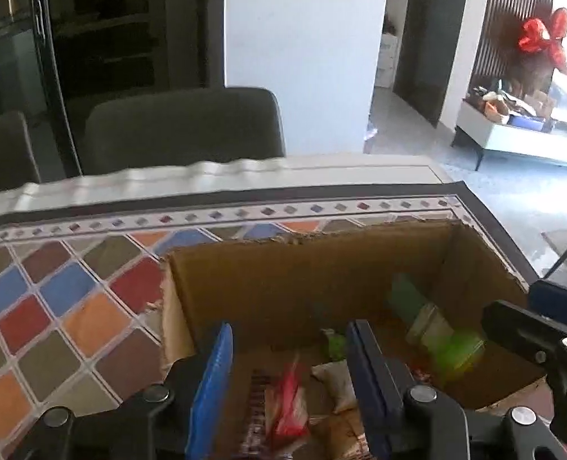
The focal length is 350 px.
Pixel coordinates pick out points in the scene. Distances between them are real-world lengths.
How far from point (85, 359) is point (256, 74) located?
45.37 inches

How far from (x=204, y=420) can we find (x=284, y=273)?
16.8 centimetres

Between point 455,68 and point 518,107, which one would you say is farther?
point 455,68

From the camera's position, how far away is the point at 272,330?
0.29 m

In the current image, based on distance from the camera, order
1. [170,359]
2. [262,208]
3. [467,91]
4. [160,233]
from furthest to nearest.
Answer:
1. [467,91]
2. [262,208]
3. [160,233]
4. [170,359]

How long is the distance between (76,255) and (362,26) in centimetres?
122.0

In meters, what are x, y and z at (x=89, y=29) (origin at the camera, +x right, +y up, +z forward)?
(-1.728, 1.800, 2.350)

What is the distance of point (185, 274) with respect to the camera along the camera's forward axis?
22.5cm

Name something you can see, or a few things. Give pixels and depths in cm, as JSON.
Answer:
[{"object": "red candy packet", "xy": [288, 405], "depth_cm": 26.0}, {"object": "open cardboard box", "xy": [237, 281], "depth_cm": 23.9}]

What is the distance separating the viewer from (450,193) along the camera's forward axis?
554 millimetres

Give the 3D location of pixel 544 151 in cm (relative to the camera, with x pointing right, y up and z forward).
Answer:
(197.4, 61.7, 203.9)

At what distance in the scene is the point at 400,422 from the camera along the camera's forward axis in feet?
0.23

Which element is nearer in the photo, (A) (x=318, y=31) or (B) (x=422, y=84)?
(A) (x=318, y=31)

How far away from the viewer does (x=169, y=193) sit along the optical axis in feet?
1.69

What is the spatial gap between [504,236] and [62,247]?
662 millimetres

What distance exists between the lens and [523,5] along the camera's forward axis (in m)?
1.60

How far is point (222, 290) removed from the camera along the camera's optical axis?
0.24 m

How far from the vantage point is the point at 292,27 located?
43.25 inches
